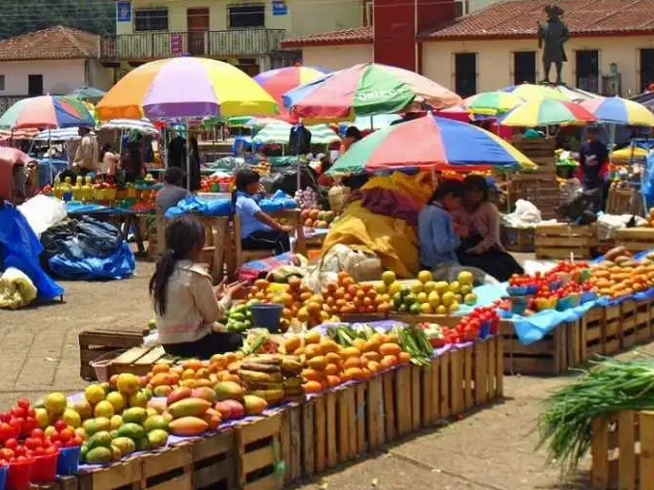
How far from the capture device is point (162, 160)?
30602 mm

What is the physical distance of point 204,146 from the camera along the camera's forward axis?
132ft

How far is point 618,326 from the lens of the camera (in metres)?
10.6

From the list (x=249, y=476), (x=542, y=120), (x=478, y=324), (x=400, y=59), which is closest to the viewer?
(x=249, y=476)

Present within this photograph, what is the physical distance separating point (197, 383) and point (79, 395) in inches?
22.4

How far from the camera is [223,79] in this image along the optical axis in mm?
15923

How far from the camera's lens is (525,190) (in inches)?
825

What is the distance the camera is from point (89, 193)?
18.6 m

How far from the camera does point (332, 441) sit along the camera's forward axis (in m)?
7.04

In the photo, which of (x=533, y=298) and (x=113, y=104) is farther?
(x=113, y=104)

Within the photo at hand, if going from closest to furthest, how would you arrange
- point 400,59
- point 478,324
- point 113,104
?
point 478,324, point 113,104, point 400,59

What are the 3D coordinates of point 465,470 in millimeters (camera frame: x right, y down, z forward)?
(699, 1142, 7013)

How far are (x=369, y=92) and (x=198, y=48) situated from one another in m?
38.5

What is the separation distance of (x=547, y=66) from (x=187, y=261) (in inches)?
1065

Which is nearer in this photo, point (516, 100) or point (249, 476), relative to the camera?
point (249, 476)

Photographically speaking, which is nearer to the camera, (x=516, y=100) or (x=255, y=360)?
(x=255, y=360)

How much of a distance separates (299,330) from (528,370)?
5.43 feet

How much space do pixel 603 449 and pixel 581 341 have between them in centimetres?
357

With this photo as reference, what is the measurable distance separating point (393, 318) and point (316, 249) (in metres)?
5.52

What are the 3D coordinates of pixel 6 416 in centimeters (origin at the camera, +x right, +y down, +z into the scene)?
(-138, 74, 595)

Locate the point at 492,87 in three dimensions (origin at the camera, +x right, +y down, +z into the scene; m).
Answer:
(5.35, -5.11, 44.83)

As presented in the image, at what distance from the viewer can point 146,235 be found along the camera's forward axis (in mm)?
18102

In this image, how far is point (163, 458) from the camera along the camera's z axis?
5.83 m
